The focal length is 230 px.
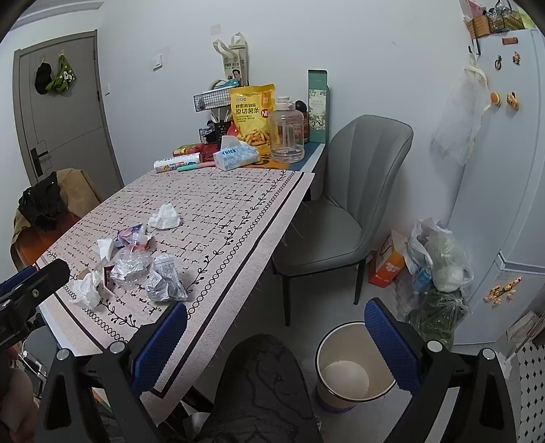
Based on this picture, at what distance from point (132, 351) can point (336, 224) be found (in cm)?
95.0

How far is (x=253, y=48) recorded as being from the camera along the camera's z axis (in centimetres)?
90.4

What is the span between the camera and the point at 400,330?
0.075 metres

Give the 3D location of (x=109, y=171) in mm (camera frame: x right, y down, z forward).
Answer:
(-1558, -507, 1697)

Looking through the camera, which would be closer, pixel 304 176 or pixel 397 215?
pixel 304 176

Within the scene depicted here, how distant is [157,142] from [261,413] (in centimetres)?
171.2

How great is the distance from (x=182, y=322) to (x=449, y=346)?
3.559 ft

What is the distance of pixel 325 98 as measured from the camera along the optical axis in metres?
0.880

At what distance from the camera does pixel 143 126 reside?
1.414 metres

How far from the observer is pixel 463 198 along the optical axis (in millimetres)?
808

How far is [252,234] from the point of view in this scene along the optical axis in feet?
1.400

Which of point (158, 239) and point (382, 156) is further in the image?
point (382, 156)

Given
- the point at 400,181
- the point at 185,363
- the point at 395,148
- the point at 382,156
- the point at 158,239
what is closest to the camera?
the point at 185,363

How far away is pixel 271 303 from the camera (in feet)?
3.751

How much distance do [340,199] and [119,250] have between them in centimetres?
95.6

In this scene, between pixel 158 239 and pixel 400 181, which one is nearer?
pixel 158 239

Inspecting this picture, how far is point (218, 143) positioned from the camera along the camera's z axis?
42.04 inches

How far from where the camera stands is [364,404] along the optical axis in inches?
25.11

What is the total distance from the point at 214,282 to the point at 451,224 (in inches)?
48.14

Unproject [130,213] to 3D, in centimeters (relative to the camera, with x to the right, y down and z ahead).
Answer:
(-40.8, -2.8, 55.2)

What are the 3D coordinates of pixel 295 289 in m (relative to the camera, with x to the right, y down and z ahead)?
(0.130, 0.375, 1.207)

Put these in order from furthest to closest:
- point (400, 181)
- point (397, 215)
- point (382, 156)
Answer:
point (397, 215)
point (400, 181)
point (382, 156)

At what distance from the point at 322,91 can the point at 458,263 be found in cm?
94.9
